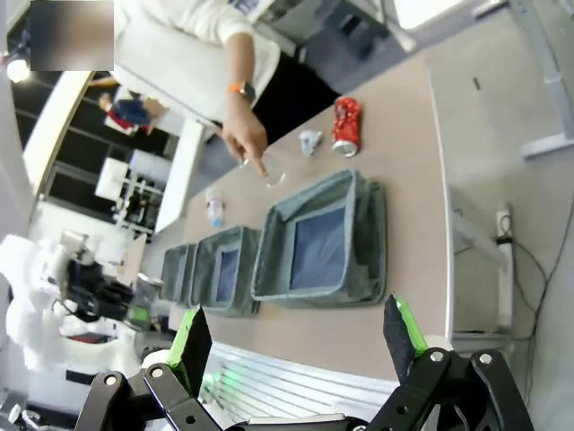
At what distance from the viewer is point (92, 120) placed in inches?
201.34

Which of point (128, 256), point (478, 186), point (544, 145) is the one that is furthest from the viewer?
point (128, 256)

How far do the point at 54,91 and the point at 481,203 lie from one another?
650.7 cm

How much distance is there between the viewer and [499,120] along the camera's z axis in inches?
48.42

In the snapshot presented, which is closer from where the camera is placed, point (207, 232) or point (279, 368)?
point (279, 368)

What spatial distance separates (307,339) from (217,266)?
484 mm

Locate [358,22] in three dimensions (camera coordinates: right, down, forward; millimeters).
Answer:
(539, -1466, 2041)

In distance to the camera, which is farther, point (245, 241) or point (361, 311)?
point (245, 241)

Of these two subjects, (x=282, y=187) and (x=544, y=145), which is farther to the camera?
(x=544, y=145)

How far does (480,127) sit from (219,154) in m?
3.190

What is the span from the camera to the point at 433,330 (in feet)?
1.374

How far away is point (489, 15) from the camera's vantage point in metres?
1.316

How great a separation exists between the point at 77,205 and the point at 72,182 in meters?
0.419

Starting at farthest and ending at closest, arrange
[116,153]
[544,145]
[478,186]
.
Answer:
[116,153]
[478,186]
[544,145]

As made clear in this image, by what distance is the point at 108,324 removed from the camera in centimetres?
224.2

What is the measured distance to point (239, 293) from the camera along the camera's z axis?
76.4 cm

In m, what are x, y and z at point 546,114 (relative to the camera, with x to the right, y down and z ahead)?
(1.128, -0.471, 1.027)

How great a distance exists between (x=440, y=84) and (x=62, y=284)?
6.096ft

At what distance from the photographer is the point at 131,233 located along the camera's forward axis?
214.90 inches

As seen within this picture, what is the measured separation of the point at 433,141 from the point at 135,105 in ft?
14.830

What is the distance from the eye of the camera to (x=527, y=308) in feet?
3.172

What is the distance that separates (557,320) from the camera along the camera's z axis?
0.860 metres

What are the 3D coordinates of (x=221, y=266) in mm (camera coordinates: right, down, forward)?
(-195, 131, 1008)
